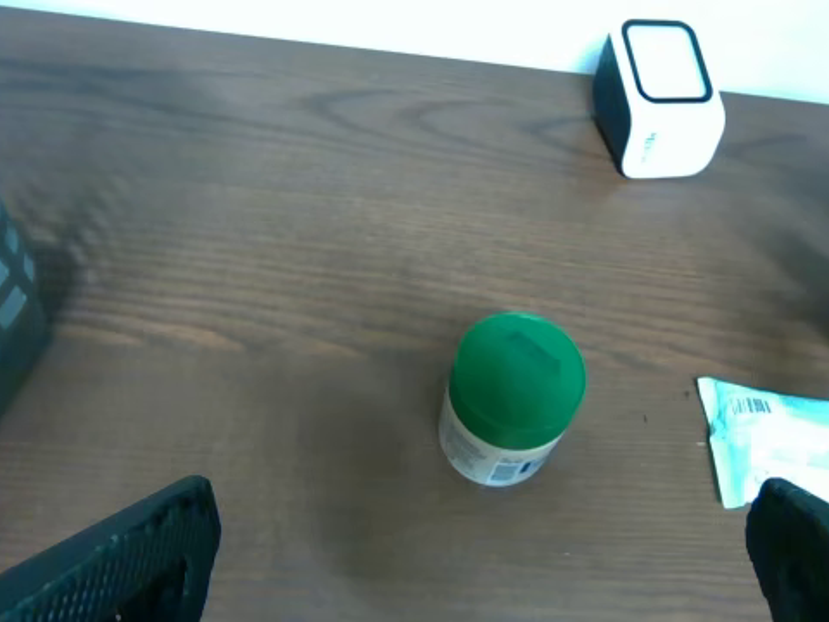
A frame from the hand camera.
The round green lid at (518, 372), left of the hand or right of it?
Aligning the TCP with the round green lid at (518, 372) requires a shift to the right.

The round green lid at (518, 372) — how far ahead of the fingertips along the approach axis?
The remaining forward travel before the fingers are even with the round green lid at (518, 372) is 15.9 cm.

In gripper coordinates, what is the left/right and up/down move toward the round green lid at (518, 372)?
To center the round green lid at (518, 372) on the tool axis, the gripper moves 1.9 cm right and 7.3 cm down.

